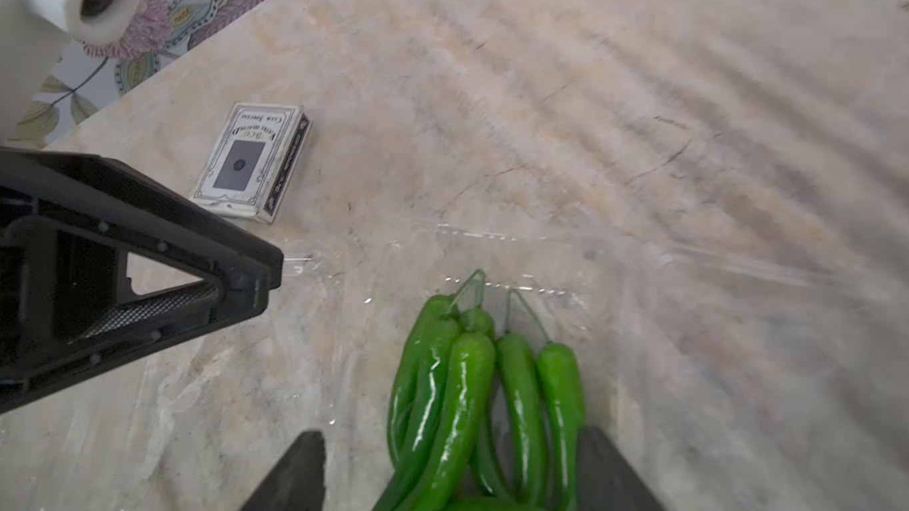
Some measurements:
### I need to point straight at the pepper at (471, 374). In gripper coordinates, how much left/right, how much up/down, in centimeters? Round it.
1 to the right and 7 down

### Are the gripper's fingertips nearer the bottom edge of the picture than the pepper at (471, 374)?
yes

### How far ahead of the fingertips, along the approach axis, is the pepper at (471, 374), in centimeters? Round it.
9

